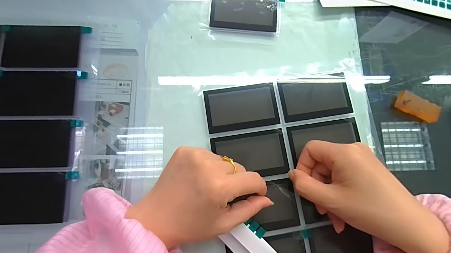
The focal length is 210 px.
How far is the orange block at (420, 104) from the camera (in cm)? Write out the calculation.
Opposite edges: (396, 97), (439, 117)
True span ≈ 5.7 cm
Apparent span = √((439 - 396)² + (117 - 97)²) = 47 px
Depth = focal length × true span / apparent span = 210 × 5.7 / 47 = 25.5 cm
